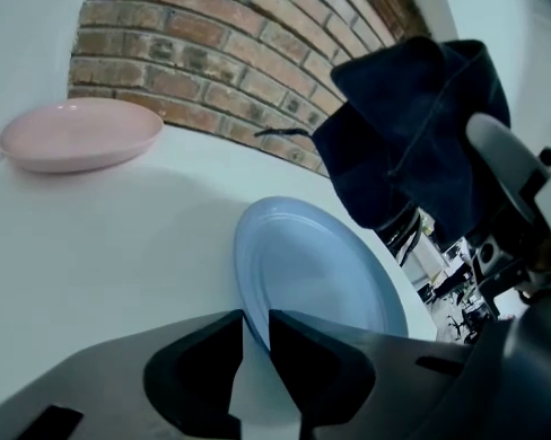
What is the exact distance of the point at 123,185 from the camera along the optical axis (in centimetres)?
14.1

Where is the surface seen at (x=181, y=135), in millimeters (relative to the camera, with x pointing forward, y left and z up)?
(299, 188, 177)

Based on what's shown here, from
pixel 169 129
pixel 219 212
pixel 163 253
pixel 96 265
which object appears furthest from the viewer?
pixel 169 129

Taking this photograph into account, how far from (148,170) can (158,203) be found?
0.064 m

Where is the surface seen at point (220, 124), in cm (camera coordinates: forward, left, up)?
(36.9, 12.6, 23.2)

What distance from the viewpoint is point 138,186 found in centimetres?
15.3

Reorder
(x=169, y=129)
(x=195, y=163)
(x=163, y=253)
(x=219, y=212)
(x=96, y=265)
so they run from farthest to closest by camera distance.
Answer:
(x=169, y=129) → (x=195, y=163) → (x=219, y=212) → (x=163, y=253) → (x=96, y=265)

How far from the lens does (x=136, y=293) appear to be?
0.089 meters

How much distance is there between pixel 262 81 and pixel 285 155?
0.221 meters

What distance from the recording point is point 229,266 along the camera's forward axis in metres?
0.152

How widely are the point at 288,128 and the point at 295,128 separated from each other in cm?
2.2

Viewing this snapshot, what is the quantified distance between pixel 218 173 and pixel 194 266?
0.588 ft

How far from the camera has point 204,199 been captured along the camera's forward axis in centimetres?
20.1

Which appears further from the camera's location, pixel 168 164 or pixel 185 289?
pixel 168 164

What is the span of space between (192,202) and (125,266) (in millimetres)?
106

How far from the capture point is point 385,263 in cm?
38.5

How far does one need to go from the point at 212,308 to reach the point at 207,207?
12.1 centimetres

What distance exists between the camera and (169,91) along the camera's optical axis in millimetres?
266

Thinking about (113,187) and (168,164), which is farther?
(168,164)

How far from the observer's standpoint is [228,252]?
16.4cm

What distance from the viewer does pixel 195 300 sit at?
11.2 cm

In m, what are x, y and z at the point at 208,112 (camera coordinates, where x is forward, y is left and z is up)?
(0.335, 0.146, 0.249)

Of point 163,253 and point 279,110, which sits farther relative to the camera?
point 279,110
